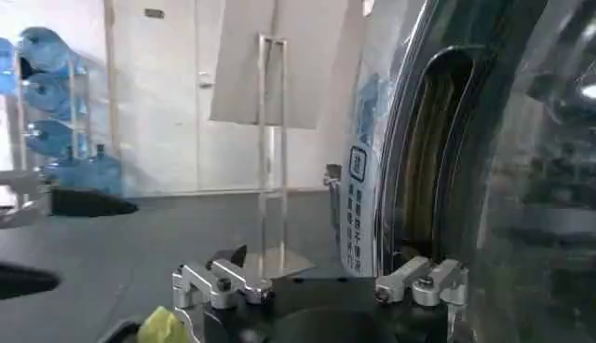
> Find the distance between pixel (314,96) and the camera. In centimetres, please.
140.9 centimetres
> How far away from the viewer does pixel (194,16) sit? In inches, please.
114.1 inches
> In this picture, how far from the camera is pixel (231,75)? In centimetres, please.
126.1 centimetres
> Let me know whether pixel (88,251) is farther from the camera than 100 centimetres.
Yep
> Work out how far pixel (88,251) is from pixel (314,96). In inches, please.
57.9 inches
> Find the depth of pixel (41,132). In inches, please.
90.1 inches
